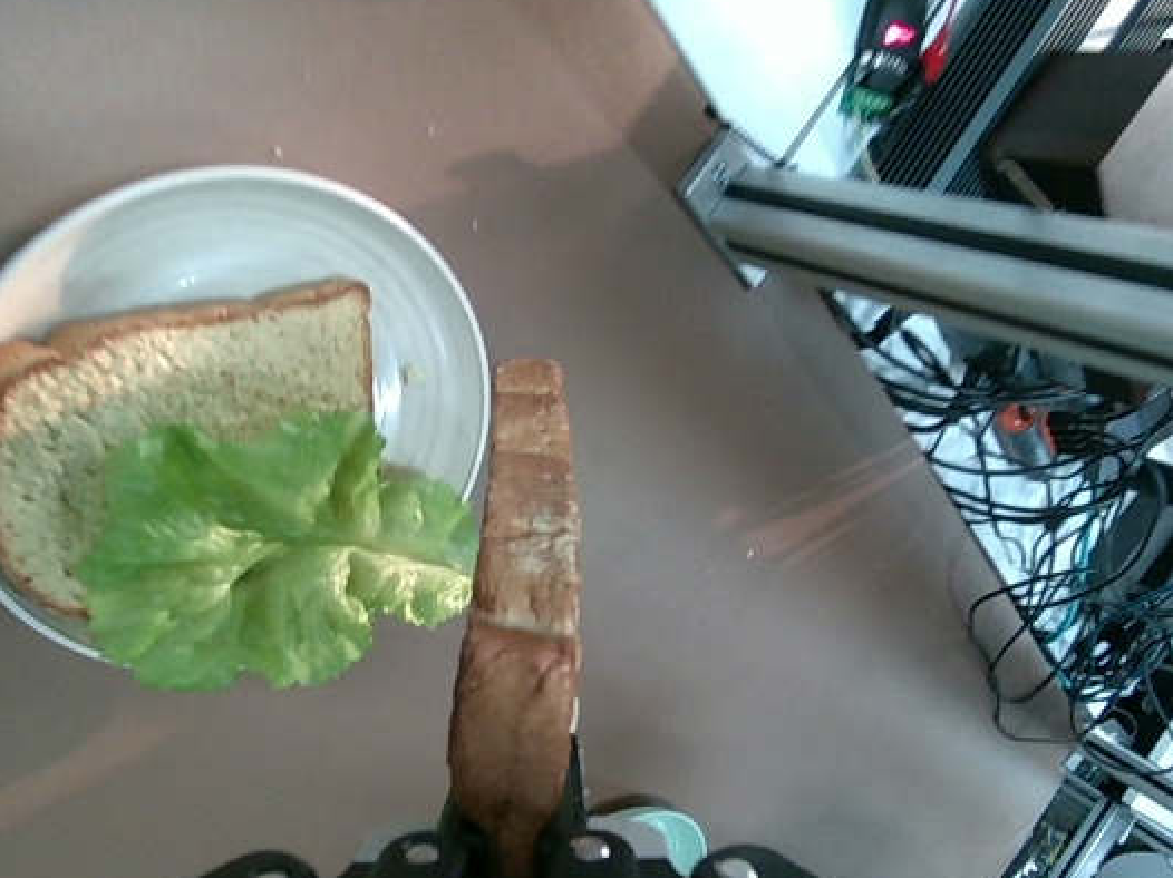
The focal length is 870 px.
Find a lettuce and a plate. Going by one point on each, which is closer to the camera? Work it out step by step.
Lettuce: pixel (268, 560), depth ≈ 33.5 cm
Plate: pixel (192, 203), depth ≈ 29.4 cm
Comparison: 29.4 < 33.5
Answer: plate
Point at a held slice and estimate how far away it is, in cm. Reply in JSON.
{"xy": [520, 627], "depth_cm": 14.0}
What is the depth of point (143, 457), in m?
0.295
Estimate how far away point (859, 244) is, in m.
0.386
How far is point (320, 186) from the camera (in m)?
0.306
